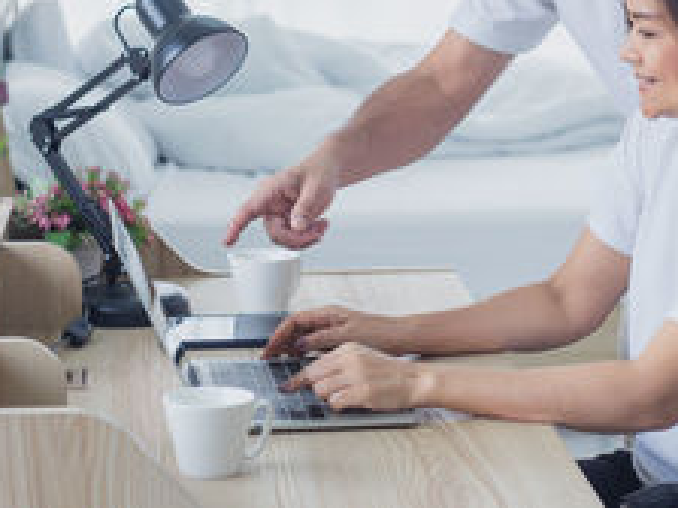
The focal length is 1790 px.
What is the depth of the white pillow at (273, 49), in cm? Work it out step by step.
Opposite edges: (228, 82), (326, 81)
Real size ≈ 23.3 cm
Size in pixels = sqrt((326 - 228)^2 + (82 - 81)^2) = 98 px
Depth = focal length * real size / size in pixels = 1790 * 23.3 / 98 = 425.6 cm
